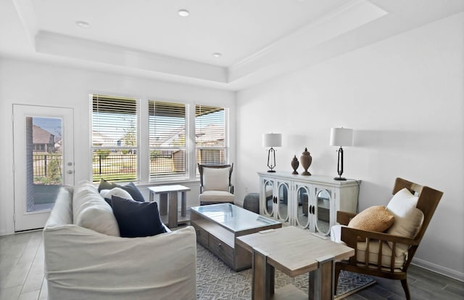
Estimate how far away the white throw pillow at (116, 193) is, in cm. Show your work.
Edge pixels: (99, 193), (131, 195)
Physical size ≈ 30.0 cm
Apparent size = √((131 - 99)² + (195 - 193)²) = 32 px
Focal length ≈ 260 px
Depth = focal length × physical size / apparent size = 260 × 30.0 / 32 = 243.8 cm
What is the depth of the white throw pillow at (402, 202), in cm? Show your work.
Edge pixels: (410, 192), (394, 214)
Physical size ≈ 25.9 cm
Apparent size = √((410 - 394)² + (214 - 192)²) = 27 px
Depth = focal length × physical size / apparent size = 260 × 25.9 / 27 = 249.4 cm
